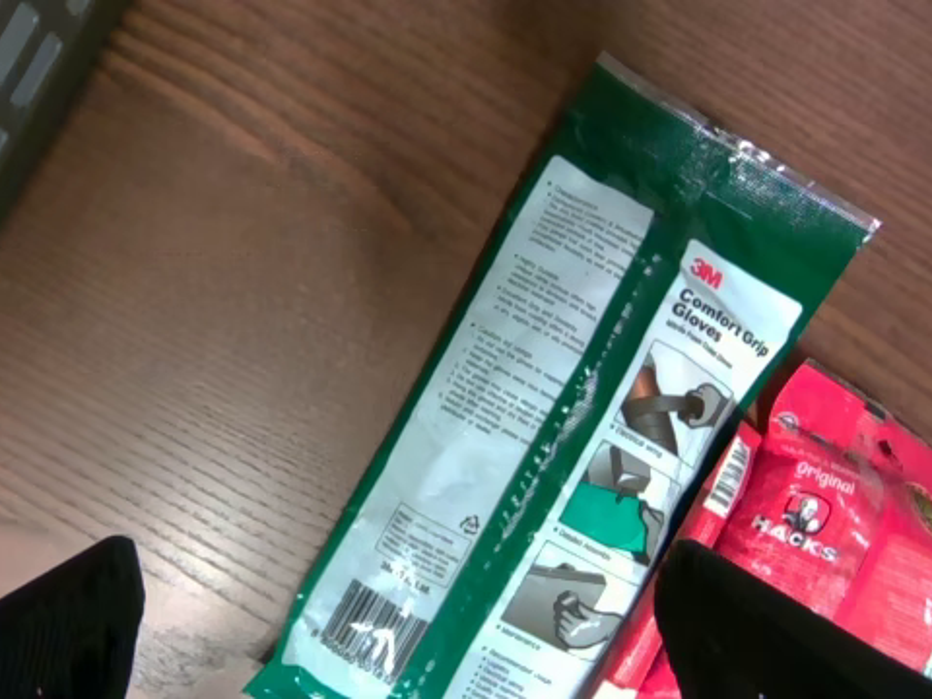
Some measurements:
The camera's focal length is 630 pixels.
Question: With zero at the image's left edge, would a horizontal ruler reading at the white barcode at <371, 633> exceed one at the packet at <668, 253>?
Answer: no

Question: Turn the photo upside down with a half-turn. Is the packet at <668, 253> then to the right or left of the white barcode?
Answer: left

